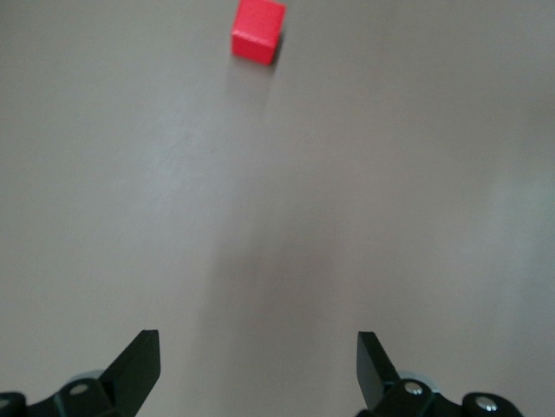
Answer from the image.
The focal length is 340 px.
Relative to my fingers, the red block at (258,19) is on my left.
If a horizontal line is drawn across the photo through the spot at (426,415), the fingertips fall above it.
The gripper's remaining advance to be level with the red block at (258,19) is 21.2 centimetres.
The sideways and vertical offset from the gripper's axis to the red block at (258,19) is 1.3 centimetres left and 24.9 centimetres up.
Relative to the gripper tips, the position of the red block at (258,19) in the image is higher.
